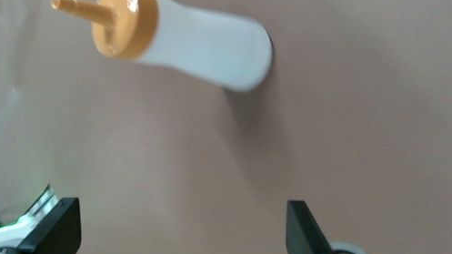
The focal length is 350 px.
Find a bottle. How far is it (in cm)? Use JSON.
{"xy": [139, 26], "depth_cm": 22.5}
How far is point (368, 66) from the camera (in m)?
0.278
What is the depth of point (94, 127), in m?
0.516
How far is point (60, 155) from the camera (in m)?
0.568
